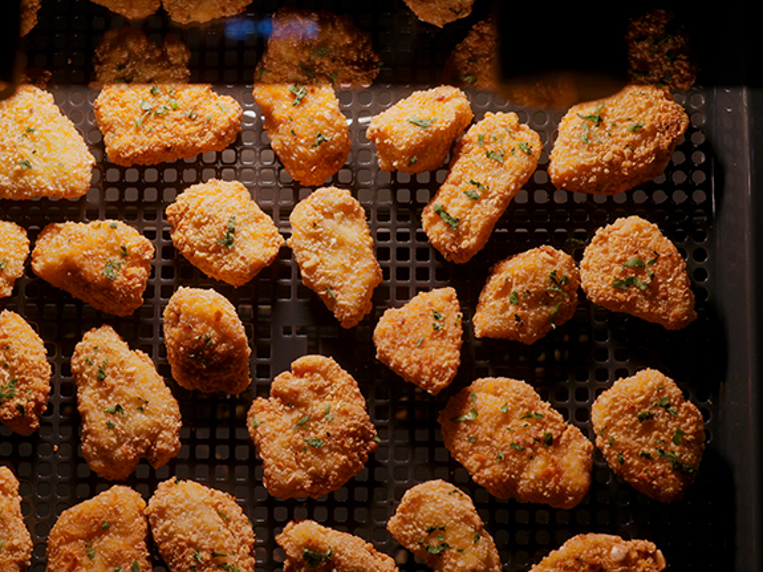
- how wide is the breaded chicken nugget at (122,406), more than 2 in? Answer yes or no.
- No.
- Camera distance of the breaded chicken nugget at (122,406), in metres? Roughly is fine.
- Approx. 0.33 m.
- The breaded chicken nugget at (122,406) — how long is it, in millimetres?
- Approx. 55 mm.
